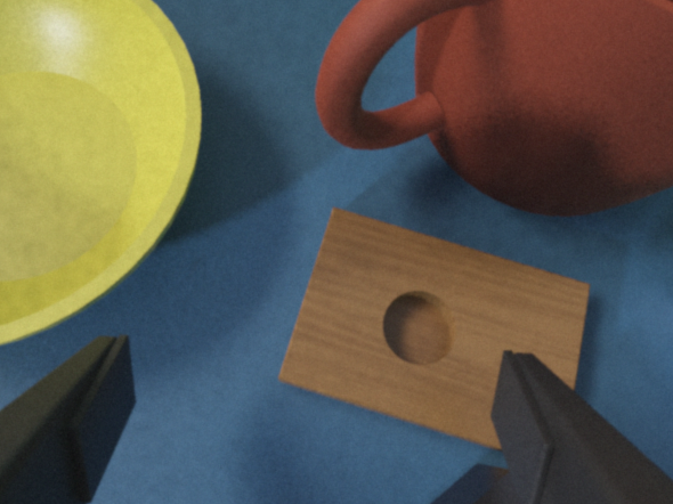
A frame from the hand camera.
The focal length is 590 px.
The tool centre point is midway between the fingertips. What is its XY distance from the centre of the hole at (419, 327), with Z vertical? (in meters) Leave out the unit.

0.031

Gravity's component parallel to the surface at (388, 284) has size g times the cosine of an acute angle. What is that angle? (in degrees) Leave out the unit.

90

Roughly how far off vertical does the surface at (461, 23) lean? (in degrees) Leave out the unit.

2

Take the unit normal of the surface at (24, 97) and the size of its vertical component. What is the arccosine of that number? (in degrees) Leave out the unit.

0

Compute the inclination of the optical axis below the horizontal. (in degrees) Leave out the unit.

73

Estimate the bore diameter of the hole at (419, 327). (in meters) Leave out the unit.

0.019

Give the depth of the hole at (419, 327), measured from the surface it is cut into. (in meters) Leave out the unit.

0.009

